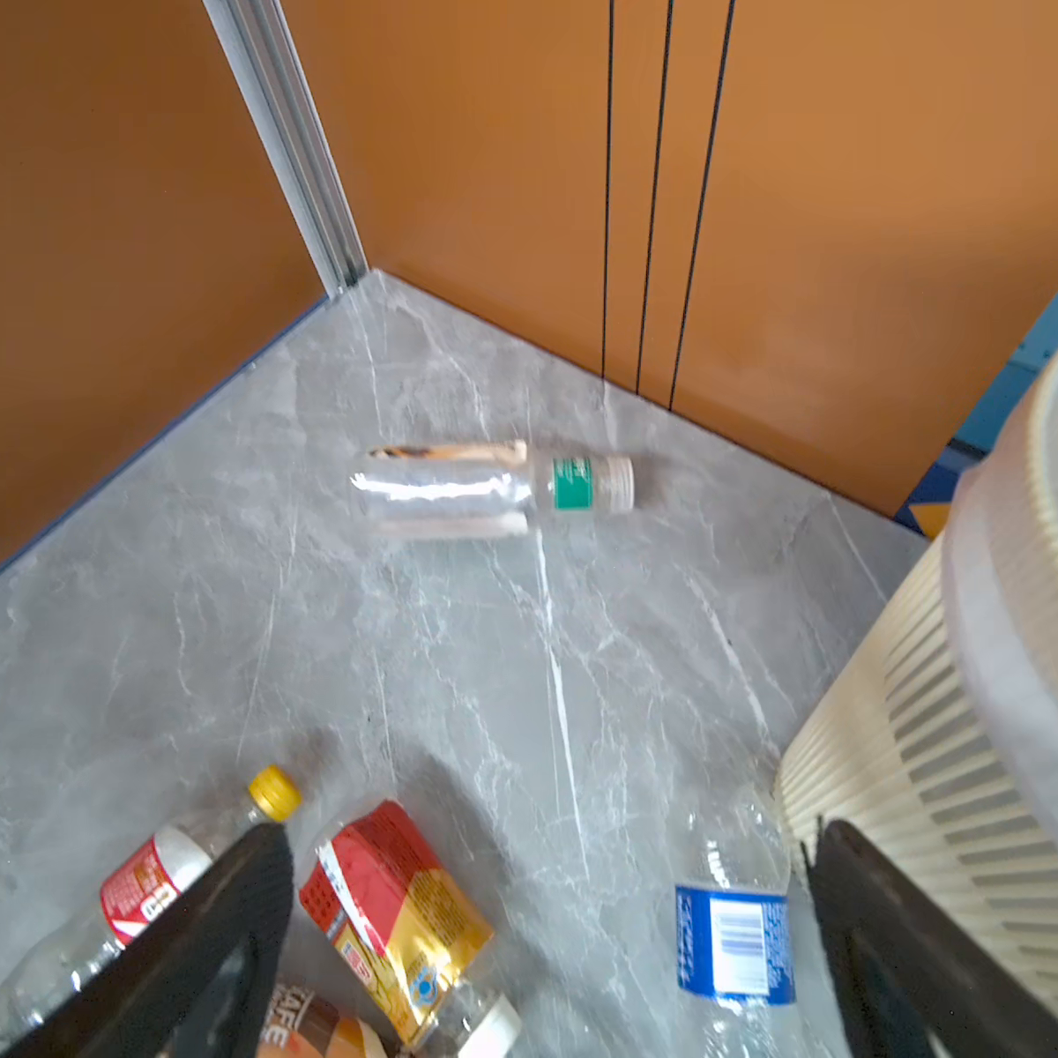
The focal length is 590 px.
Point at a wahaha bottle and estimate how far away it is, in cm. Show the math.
Location: (443, 490)
Edge pixels: (357, 495), (633, 484)
Span in the image = sqrt((633 - 357)^2 + (495 - 484)^2) = 276 px
Actual span: about 21.9 cm
Depth = focal length * actual span / span in the image = 590 * 21.9 / 276 = 46.8 cm
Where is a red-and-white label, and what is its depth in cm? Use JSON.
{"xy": [138, 890], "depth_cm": 30.6}
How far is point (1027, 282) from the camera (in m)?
0.315
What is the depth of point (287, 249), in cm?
63.6
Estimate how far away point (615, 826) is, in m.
0.361
